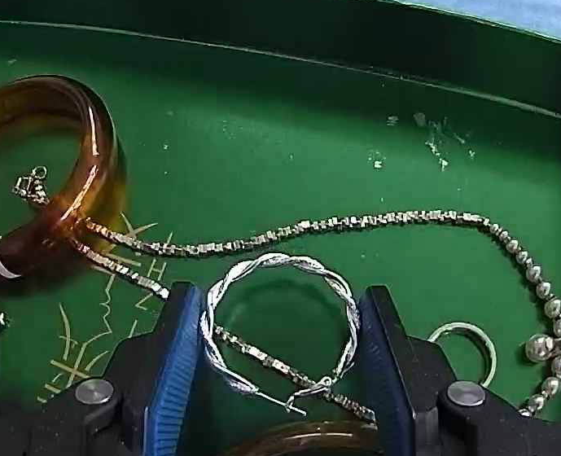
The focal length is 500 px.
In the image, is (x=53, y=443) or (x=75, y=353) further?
(x=75, y=353)

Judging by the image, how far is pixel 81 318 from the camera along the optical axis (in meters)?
0.13

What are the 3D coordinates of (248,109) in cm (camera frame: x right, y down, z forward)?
(-1.1, -3.9, 16.4)

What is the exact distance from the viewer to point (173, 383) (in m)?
0.09

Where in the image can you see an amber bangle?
[24, 166]

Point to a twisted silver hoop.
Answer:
(282, 287)

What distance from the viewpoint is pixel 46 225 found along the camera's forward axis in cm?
13.1

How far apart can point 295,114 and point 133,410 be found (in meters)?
0.11

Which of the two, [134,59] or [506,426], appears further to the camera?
[134,59]

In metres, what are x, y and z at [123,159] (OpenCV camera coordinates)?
(-0.051, -0.022, 0.157)

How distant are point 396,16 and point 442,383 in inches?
4.45

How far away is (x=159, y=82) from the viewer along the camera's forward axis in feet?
0.56

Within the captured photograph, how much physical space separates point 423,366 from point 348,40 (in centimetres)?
11.3

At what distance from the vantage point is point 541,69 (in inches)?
5.68

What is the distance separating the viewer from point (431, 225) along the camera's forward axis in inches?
5.65

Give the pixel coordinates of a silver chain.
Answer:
(335, 225)

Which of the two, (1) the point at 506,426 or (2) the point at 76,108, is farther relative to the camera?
(2) the point at 76,108

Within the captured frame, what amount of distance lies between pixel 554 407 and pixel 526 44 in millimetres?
110

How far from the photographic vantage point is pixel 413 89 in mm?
164

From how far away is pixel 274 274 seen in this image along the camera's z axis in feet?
0.46
